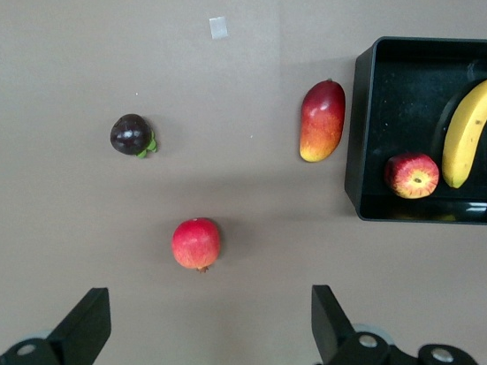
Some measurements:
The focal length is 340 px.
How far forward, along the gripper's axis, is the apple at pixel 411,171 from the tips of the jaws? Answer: Approx. 330 mm.
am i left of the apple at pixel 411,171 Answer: yes
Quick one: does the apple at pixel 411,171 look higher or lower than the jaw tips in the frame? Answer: Higher.
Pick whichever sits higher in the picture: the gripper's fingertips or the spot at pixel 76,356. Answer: The gripper's fingertips.
